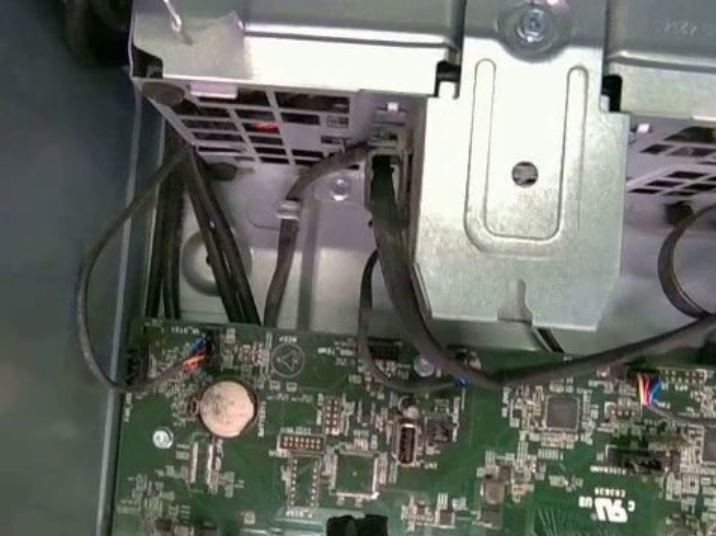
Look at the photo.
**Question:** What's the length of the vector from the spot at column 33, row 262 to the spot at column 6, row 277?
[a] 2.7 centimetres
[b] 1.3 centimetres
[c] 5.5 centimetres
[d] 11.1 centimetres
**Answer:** b

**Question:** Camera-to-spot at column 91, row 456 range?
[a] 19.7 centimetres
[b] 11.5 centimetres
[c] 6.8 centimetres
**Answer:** a

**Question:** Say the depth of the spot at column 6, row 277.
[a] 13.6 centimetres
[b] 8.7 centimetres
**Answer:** a

